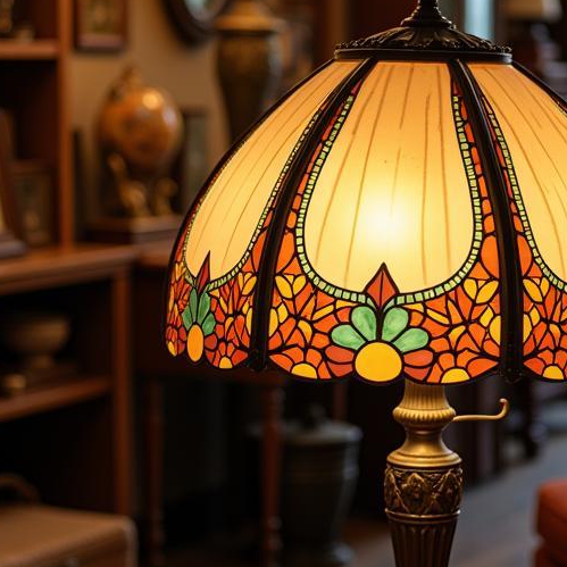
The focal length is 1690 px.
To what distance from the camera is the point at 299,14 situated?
581 cm

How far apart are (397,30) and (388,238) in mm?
286

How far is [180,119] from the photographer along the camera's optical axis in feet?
16.0

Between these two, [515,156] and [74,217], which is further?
[74,217]

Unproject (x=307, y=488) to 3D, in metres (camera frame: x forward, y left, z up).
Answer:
(4.88, -0.07, -0.59)

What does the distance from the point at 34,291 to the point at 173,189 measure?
0.56 m

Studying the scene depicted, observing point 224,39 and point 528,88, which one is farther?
point 224,39

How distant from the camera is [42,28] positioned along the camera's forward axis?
440cm

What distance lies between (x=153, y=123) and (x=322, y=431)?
3.44ft

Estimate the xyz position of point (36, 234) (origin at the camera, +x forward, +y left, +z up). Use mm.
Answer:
(4451, 644, 128)

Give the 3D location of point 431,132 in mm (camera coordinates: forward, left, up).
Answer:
(1510, -132, 135)

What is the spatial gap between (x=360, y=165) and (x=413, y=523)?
0.37m

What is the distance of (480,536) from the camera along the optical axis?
5.24 metres

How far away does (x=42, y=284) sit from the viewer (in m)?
4.05

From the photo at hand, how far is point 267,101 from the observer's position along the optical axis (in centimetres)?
482

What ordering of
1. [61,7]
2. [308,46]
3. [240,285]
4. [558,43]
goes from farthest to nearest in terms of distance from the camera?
[558,43]
[308,46]
[61,7]
[240,285]

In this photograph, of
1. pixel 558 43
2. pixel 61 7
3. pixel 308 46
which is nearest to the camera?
pixel 61 7

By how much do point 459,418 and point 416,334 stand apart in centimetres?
26

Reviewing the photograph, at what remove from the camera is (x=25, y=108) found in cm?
448

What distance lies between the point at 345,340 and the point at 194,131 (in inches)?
144

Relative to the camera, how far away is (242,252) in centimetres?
153

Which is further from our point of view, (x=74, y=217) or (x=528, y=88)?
(x=74, y=217)

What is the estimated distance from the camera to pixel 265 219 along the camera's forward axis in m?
1.52
